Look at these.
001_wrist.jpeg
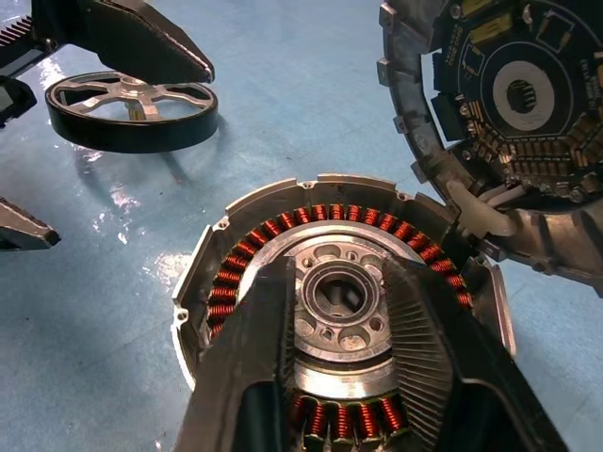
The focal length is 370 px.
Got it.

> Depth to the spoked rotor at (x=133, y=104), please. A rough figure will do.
185 mm
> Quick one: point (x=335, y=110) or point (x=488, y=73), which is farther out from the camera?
point (x=335, y=110)
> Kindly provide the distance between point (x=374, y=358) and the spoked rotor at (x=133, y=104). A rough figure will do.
166 mm
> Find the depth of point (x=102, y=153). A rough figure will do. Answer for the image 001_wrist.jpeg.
209 mm
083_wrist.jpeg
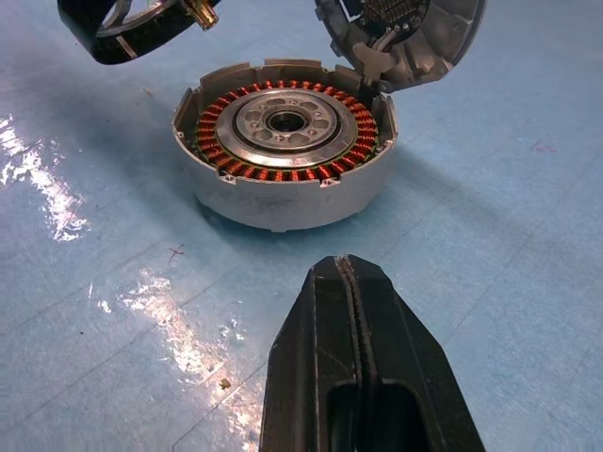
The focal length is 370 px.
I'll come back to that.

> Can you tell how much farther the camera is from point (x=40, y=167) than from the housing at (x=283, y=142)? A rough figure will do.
33 mm
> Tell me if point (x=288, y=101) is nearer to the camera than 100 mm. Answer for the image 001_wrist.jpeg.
no
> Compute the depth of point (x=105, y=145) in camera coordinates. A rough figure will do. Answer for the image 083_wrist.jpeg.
197 mm
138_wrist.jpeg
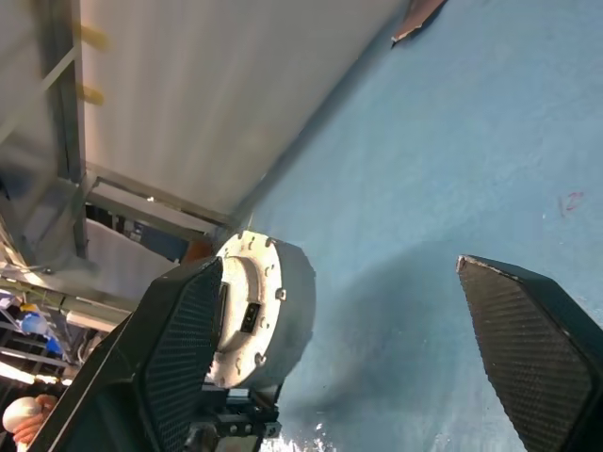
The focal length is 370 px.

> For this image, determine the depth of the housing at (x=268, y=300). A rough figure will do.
168 mm
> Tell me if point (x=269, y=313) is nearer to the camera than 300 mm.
yes
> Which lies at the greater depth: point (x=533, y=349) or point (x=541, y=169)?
point (x=541, y=169)
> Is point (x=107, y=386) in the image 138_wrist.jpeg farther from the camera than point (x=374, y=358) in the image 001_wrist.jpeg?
no
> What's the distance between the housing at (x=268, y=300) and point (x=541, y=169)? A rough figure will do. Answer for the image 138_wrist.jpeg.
159 mm
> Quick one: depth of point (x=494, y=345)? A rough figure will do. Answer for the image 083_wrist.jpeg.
127 mm
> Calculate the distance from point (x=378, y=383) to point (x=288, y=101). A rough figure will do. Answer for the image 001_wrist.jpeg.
189 mm
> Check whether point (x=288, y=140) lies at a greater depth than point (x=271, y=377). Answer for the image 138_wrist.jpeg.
yes
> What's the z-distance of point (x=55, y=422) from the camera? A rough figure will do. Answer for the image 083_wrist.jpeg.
111 mm
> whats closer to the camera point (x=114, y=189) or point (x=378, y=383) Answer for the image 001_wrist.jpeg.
point (x=378, y=383)
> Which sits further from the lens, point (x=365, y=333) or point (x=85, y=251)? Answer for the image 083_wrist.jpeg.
point (x=85, y=251)
